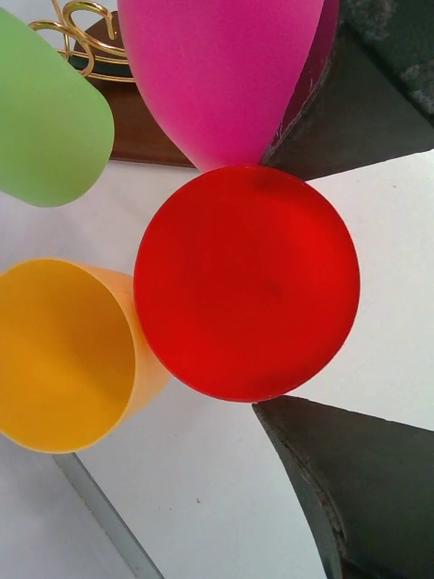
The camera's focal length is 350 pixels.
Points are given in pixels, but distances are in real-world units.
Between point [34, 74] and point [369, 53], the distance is 145 mm.
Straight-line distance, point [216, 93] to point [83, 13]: 357 mm.
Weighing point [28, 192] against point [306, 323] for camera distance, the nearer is point [306, 323].
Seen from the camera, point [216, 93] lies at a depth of 99 mm.
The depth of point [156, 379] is 160 mm.
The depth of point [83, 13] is 347 mm.
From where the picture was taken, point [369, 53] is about 66 mm away.
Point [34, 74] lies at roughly 150 mm from the camera.
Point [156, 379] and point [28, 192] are 122 mm apart.
